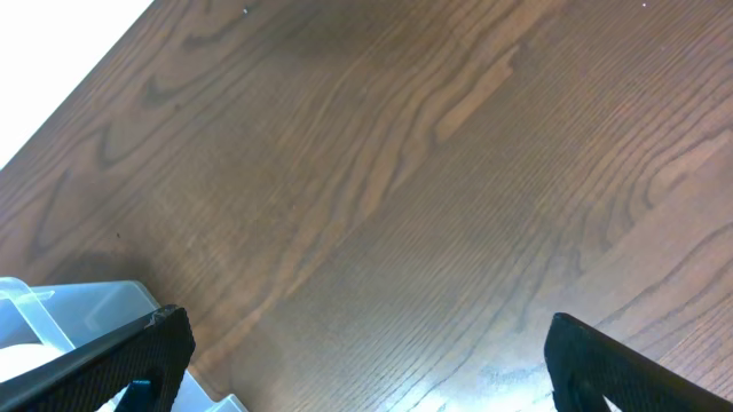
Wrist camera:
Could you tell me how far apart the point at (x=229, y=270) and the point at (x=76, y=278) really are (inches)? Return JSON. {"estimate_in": 7.3}
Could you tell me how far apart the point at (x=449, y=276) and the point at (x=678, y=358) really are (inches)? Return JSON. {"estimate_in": 8.3}
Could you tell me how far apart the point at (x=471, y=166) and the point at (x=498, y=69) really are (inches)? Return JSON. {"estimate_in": 3.9}
